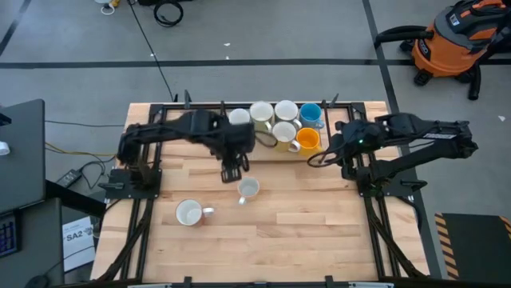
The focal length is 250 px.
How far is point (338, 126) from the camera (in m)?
0.769
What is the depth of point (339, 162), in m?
0.753
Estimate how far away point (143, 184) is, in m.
0.913
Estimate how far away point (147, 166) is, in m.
0.915
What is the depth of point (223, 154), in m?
0.682
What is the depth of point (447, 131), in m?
0.643
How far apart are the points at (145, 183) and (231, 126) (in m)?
0.491
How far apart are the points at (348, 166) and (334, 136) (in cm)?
9.5
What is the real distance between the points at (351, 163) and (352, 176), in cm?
4.5
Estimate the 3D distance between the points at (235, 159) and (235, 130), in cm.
14.4
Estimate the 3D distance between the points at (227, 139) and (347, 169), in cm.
35.5
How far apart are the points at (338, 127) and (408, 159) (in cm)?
28.2
